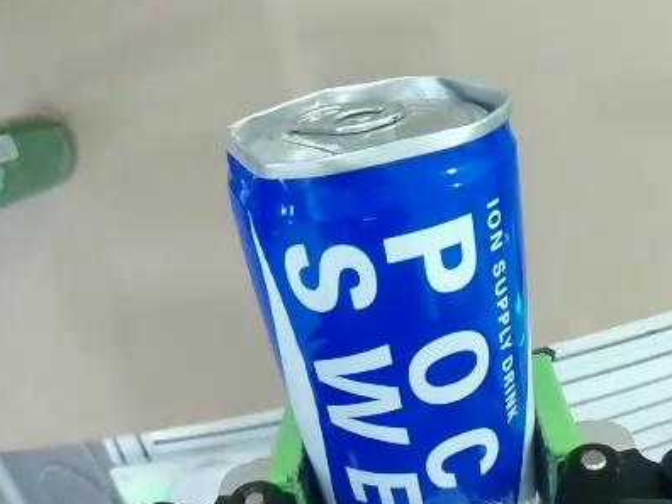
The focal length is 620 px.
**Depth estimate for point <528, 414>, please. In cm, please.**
About 12 cm from the camera.

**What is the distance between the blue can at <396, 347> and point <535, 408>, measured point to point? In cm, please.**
Close to 4 cm.

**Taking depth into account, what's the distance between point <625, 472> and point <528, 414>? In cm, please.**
Roughly 2 cm.

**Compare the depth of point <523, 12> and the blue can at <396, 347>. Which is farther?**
Point <523, 12>, I'd say.

